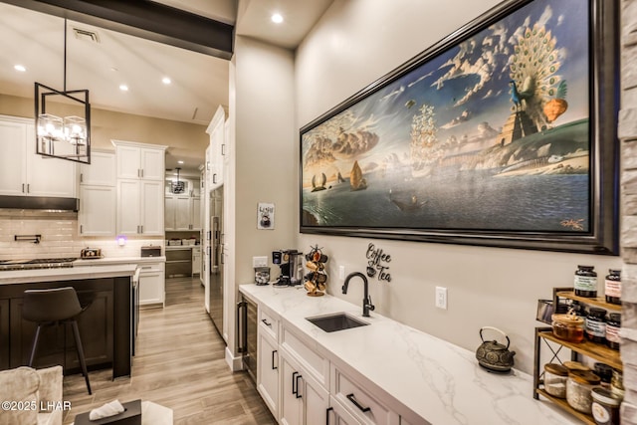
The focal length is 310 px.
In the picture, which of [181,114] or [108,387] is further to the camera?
[181,114]

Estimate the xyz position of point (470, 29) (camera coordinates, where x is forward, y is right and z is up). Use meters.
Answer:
(1.47, 0.73, 0.88)

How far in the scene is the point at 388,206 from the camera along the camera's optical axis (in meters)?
1.99

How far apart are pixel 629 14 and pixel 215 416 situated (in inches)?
120

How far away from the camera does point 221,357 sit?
11.5 ft

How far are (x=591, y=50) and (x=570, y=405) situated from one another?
119 cm

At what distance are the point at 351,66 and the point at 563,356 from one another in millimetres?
2217

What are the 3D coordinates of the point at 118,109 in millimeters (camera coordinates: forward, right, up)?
(5531, -3601, 1850)

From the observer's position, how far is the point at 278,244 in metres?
3.30

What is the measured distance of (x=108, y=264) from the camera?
199 inches

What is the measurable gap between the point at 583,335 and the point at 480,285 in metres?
0.46

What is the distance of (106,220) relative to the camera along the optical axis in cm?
528

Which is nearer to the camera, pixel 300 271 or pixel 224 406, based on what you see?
pixel 224 406

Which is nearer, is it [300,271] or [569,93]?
[569,93]

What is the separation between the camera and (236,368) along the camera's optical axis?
10.4ft

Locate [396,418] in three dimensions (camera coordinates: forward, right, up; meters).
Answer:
(1.12, 0.28, -0.75)

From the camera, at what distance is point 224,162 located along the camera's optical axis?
147 inches

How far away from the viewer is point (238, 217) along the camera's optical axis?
123 inches

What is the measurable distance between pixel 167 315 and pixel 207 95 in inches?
145

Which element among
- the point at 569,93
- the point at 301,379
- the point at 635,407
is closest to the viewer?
the point at 635,407

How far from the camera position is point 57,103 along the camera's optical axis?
5.19m

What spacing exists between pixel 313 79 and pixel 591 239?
261 cm

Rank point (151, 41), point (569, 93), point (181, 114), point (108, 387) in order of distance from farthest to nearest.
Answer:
1. point (181, 114)
2. point (151, 41)
3. point (108, 387)
4. point (569, 93)
